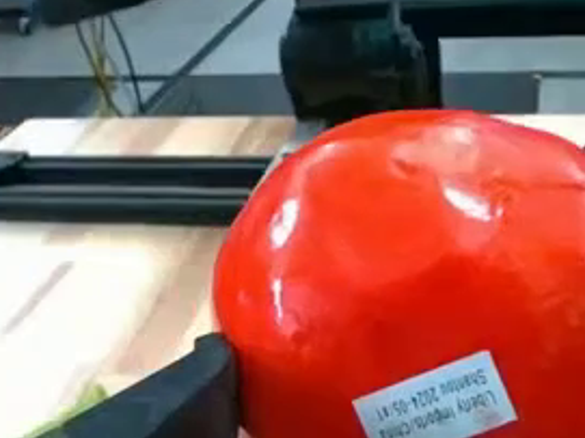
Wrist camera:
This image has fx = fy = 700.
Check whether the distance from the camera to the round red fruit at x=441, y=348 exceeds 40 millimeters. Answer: Yes.
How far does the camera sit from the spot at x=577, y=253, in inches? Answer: 3.5
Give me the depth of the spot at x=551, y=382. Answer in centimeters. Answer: 8.6
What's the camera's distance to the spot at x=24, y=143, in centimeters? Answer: 71.6
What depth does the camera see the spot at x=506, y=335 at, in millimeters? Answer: 87
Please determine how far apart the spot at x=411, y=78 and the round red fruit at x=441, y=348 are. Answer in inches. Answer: 14.8
